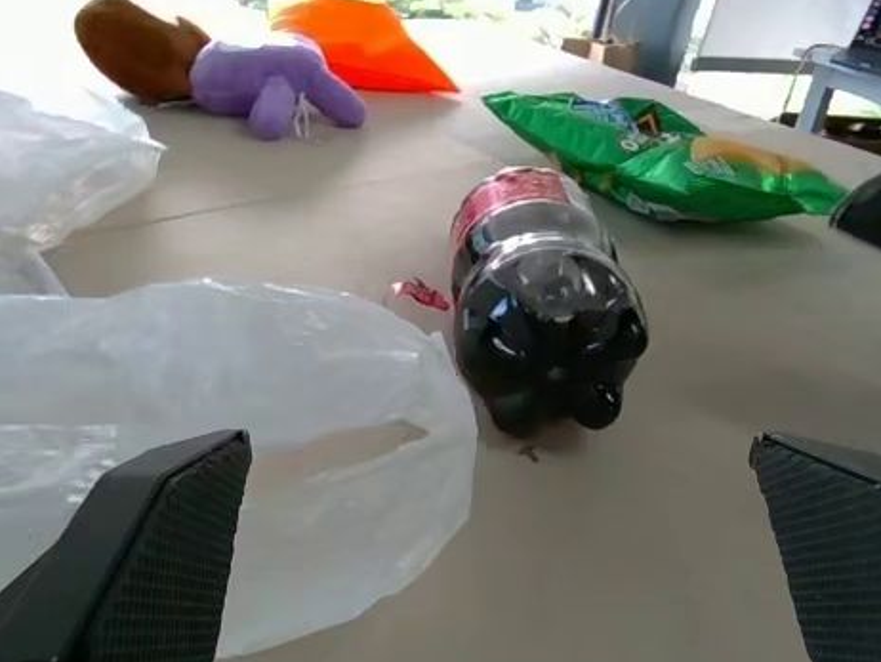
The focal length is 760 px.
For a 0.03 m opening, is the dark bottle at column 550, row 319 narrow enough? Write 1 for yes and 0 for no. 0
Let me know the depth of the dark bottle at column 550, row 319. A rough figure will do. ~22 cm
